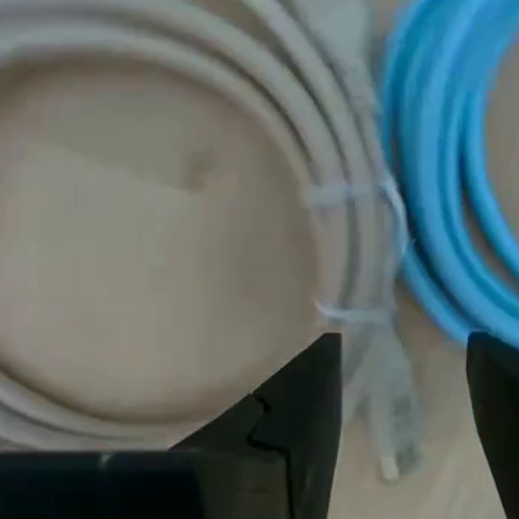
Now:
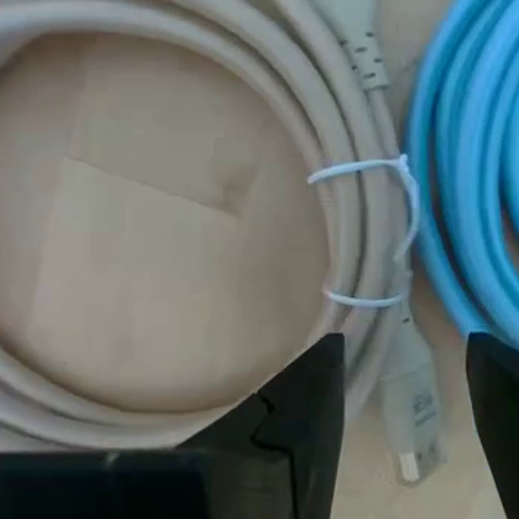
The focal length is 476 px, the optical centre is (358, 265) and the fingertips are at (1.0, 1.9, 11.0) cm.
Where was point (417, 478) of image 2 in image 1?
[396, 477]
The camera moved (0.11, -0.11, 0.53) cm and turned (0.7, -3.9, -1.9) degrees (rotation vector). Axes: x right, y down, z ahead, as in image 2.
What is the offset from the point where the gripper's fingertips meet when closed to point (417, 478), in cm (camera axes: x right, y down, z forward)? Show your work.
Same point in image 1: (396, 477)
Lens distortion: small
Corrected for the turn = (396, 477) rotated by (-0.7, 3.9, 1.9) degrees = (422, 487)
Parallax in y = 487 − 478 = 9 px, too small to triangulate
Depth by eye ≈ 14.0 cm
Right of the camera = (x − centre x) × depth / focal length = (417 − 358) × 14.0 / 476 = 1.7 cm
Down from the camera = (y − centre y) × depth / focal length = (478 − 265) × 14.0 / 476 = 6.3 cm
From the fingertips = (right, down, depth) − fingertips = (1.7, 6.3, 14.0) − (1.0, 1.9, 11.0) = (0.7, 4.4, 3.0) cm
If I closed now, would that point be between the fingertips? no
